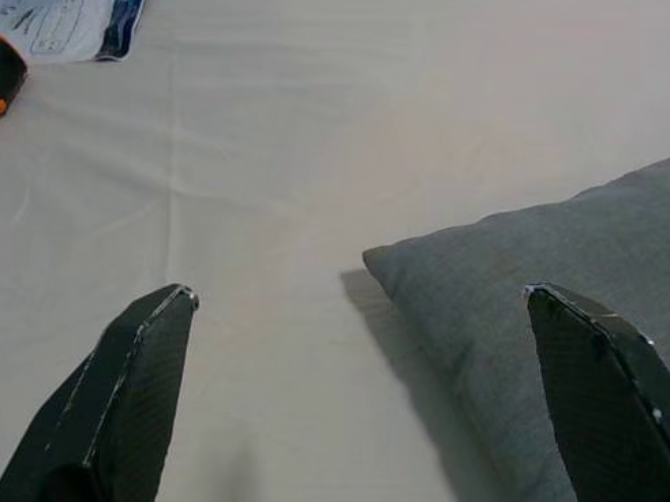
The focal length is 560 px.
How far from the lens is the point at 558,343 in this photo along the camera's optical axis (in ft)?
0.328

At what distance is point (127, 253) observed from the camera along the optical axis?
0.480 metres

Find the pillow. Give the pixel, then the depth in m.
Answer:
[496,300], 0.311 m

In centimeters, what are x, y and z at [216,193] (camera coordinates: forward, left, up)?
(51.7, 11.1, 5.4)

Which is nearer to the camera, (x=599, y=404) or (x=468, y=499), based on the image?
(x=599, y=404)

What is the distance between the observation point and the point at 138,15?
72.1 centimetres

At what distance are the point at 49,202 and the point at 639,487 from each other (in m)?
0.558

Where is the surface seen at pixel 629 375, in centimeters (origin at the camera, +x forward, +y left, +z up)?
(7.8, -4.1, -1.7)

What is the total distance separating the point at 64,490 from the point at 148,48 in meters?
0.711

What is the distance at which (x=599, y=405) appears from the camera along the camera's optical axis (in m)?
0.084

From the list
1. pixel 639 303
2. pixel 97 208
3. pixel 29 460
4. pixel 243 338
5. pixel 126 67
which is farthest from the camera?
pixel 126 67

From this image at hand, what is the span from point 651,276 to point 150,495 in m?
0.294

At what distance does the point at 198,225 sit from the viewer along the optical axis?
0.492 metres

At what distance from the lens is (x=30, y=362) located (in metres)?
0.419

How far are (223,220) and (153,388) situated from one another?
418mm

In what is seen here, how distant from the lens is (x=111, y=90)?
2.092 feet

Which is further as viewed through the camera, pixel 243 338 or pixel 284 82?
pixel 284 82

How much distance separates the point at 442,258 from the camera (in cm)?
34.6
